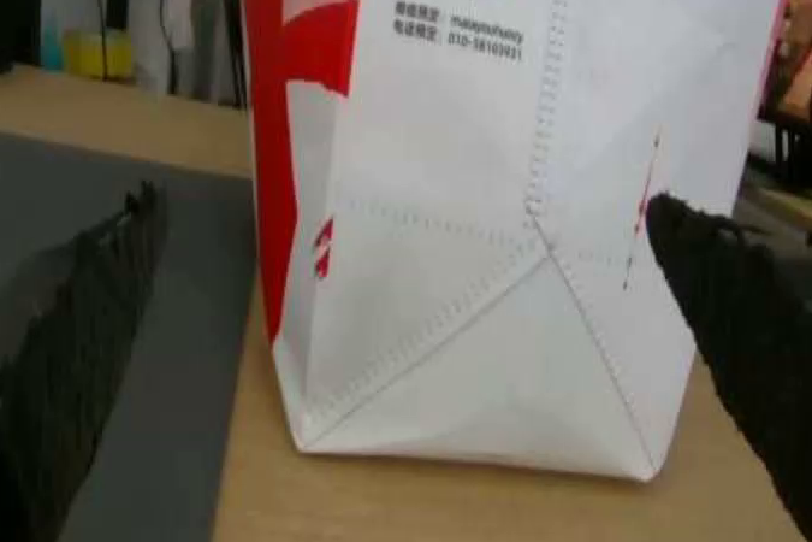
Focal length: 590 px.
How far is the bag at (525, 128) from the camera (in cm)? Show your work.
Physical span ≈ 23.4 cm
Endpoints: (253, 128), (748, 128)
Apparent span = 748 - 253 = 495 px
Distance = focal length × physical span / apparent span = 590 × 23.4 / 495 = 27.9 cm
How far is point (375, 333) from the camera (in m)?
0.265
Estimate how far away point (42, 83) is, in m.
0.717
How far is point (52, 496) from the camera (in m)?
0.084
